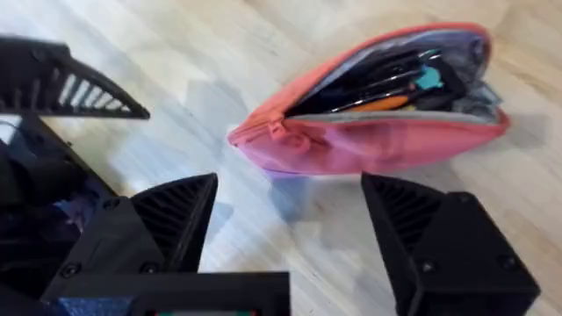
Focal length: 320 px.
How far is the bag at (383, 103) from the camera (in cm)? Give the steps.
True span ≈ 21.0 cm
Edge pixels: (229, 140), (482, 80)
Span in pixels = √((482 - 229)² + (140 - 80)²) = 260 px
Distance = focal length · true span / span in pixels = 320 · 21.0 / 260 = 25.8 cm
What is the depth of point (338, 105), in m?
0.285
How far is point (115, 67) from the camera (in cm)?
39.9
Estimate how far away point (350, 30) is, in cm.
31.9
